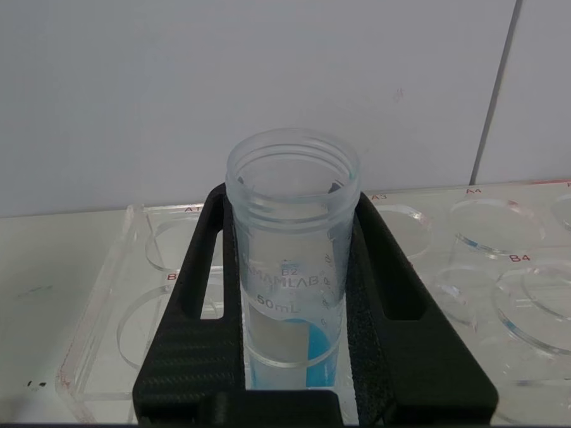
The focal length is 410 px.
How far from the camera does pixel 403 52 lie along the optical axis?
0.227m

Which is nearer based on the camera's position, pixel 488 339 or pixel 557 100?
pixel 488 339

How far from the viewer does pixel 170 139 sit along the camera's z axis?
0.254 m

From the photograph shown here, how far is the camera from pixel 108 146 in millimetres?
256

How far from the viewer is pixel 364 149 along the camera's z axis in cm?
26.6

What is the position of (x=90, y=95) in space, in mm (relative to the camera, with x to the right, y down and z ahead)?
(-117, -71, 234)

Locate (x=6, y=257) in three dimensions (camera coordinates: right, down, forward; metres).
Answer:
(-0.192, 0.030, 0.264)

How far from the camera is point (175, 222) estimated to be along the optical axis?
0.277m

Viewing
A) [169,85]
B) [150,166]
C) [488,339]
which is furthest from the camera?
[150,166]

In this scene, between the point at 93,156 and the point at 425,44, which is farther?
the point at 93,156

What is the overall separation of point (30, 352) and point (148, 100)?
157mm

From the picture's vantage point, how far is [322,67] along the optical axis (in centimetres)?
23.1

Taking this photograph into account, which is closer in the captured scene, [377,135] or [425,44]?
[425,44]

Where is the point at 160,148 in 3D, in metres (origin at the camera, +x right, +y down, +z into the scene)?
(-0.082, -0.043, 0.258)

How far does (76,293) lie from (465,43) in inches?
10.58

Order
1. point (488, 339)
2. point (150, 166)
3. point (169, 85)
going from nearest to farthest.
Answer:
point (488, 339), point (169, 85), point (150, 166)

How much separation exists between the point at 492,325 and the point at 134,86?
0.231 meters

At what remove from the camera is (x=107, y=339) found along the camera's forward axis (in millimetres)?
217

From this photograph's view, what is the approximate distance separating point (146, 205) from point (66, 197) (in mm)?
58

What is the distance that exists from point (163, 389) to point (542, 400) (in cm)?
18.1

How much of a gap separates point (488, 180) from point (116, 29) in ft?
0.827

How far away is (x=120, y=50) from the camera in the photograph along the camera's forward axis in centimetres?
21.8

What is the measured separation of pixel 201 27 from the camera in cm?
21.3
